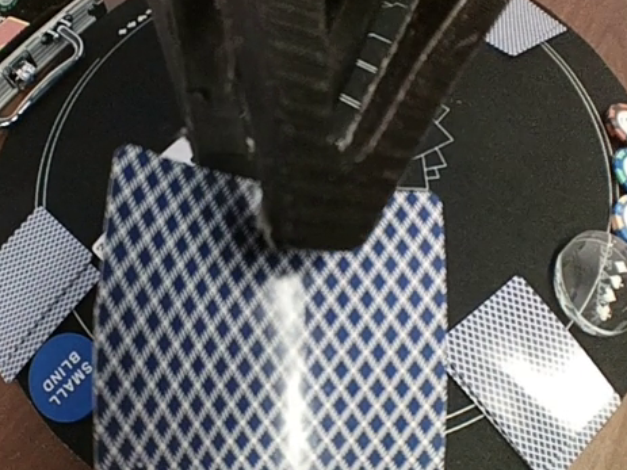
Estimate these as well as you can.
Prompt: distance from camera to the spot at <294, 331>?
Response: I'd say 71 mm.

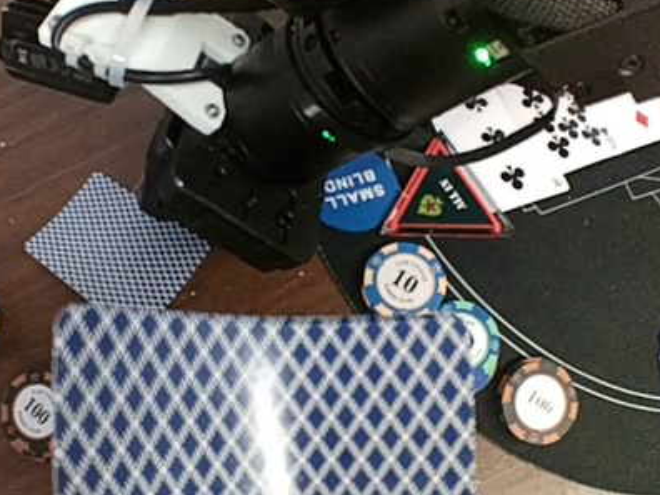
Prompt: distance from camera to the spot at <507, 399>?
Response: I'd say 247 mm.

